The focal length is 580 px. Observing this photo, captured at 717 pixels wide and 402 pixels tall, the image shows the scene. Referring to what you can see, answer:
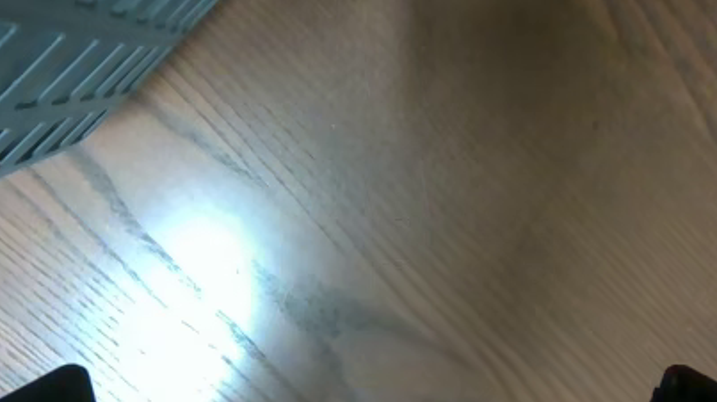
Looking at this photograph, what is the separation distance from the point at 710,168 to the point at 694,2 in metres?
0.09

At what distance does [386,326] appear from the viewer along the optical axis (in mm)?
325

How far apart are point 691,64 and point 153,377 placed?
1.123 feet

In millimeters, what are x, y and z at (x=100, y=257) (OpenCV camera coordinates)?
(-140, 31, 316)

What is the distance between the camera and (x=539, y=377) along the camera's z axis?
33.1 cm

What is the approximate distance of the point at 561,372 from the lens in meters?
0.33

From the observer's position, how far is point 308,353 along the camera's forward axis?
32.7 cm

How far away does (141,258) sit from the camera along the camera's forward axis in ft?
1.04

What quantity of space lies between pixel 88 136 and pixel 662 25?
1.012 feet

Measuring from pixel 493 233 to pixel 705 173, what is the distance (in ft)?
0.40

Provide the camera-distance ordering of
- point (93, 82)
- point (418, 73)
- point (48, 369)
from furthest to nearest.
point (48, 369)
point (418, 73)
point (93, 82)

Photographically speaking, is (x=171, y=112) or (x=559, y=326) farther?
(x=559, y=326)

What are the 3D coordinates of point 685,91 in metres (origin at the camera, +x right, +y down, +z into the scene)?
(0.177, -0.059, 0.307)

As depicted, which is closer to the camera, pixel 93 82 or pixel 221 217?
pixel 93 82

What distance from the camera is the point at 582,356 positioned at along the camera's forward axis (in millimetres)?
329

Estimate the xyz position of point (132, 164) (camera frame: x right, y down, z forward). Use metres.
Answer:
(-0.120, -0.019, 0.309)

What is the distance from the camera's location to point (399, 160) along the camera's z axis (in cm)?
31.0

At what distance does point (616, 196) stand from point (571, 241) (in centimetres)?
3.4

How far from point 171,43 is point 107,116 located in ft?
0.24

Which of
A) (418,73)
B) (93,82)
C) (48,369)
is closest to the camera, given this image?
(93,82)

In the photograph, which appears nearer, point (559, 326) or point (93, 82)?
point (93, 82)

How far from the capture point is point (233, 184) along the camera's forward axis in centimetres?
31.1

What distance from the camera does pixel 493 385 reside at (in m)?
0.33
